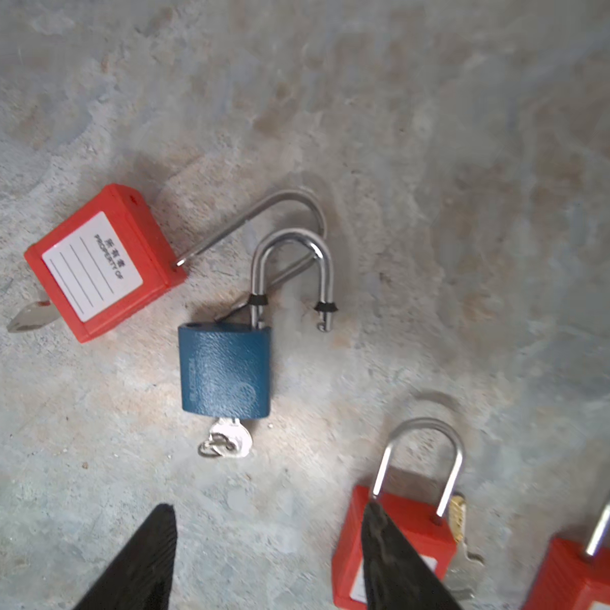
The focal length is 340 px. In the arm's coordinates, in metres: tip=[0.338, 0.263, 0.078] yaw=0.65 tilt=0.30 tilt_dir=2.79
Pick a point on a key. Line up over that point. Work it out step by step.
Key: pixel (230, 438)
Where the gripper would land: (278, 419)
Error right in the image ≈ -0.021 m
Error up in the image ≈ -0.008 m
Image right, in the arm's axes = (cos(yaw), sin(yaw)) = (cos(0.65), sin(0.65)) = (0.796, 0.605)
Image up, in the arm's axes = (-sin(yaw), cos(yaw)) = (-0.605, 0.796)
Move = error right × image right + error up × image up = -0.021 × (0.796, 0.605) + (-0.008) × (-0.605, 0.796) = (-0.012, -0.019) m
New position = tip + move = (0.338, 0.263) + (-0.012, -0.019) = (0.326, 0.244) m
Distance to move = √((-0.012)² + (-0.019)²) = 0.022 m
Lined up before the move (within 0.02 m)? 0.022 ≥ 0.02, so no
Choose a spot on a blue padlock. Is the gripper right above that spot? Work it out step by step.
Blue padlock: pixel (225, 370)
Where the gripper would land: (278, 419)
Error right in the image ≈ -0.021 m
Error up in the image ≈ 0.026 m
Image right, in the arm's axes = (cos(yaw), sin(yaw)) = (cos(0.65), sin(0.65)) = (0.796, 0.605)
Image up, in the arm's axes = (-sin(yaw), cos(yaw)) = (-0.605, 0.796)
Move = error right × image right + error up × image up = -0.021 × (0.796, 0.605) + 0.026 × (-0.605, 0.796) = (-0.032, 0.008) m
New position = tip + move = (0.338, 0.263) + (-0.032, 0.008) = (0.306, 0.271) m
Distance to move = √((-0.032)² + 0.008²) = 0.033 m
Lined up (within 0.02 m)? 0.033 ≥ 0.02, so no
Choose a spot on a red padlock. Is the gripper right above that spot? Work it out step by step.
Red padlock: pixel (105, 261)
Where the gripper would land: (278, 419)
Error right in the image ≈ -0.062 m
Error up in the image ≈ 0.065 m
Image right, in the arm's axes = (cos(yaw), sin(yaw)) = (cos(0.65), sin(0.65)) = (0.796, 0.605)
Image up, in the arm's axes = (-sin(yaw), cos(yaw)) = (-0.605, 0.796)
Move = error right × image right + error up × image up = -0.062 × (0.796, 0.605) + 0.065 × (-0.605, 0.796) = (-0.089, 0.014) m
New position = tip + move = (0.338, 0.263) + (-0.089, 0.014) = (0.249, 0.277) m
Distance to move = √((-0.089)² + 0.014²) = 0.090 m
Lined up (within 0.02 m)? 0.090 ≥ 0.02, so no
